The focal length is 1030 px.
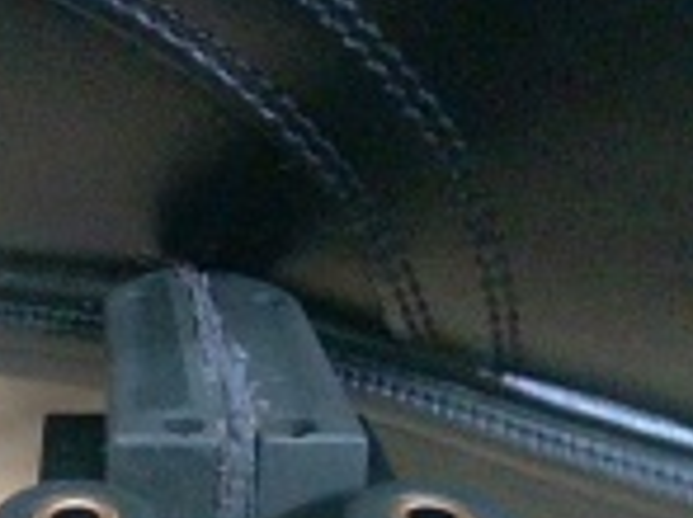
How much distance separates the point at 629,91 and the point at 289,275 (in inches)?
1.30

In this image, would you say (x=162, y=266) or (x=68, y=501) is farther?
(x=162, y=266)

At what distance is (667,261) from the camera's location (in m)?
0.094

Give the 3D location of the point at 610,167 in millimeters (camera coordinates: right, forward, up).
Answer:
(20, 90, 7)

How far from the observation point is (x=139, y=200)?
9.6 centimetres

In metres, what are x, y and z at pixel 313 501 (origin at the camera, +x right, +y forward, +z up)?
(-0.003, 0.081, -0.019)

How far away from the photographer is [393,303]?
100 millimetres

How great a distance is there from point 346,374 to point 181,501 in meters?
0.026

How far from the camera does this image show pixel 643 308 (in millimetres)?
97

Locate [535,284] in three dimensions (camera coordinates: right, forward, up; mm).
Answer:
(16, 96, -2)

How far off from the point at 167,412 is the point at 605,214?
0.131ft

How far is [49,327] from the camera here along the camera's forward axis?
104 millimetres

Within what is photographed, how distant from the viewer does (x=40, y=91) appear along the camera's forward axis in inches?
3.52

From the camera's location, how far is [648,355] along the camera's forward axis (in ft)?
0.327

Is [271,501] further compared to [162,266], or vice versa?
[162,266]

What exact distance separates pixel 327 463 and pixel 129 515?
1.7cm

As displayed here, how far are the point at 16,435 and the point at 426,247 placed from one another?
0.082 meters

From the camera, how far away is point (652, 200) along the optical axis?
0.299 ft

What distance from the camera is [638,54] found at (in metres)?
0.085

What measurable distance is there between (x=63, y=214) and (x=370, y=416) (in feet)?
0.116
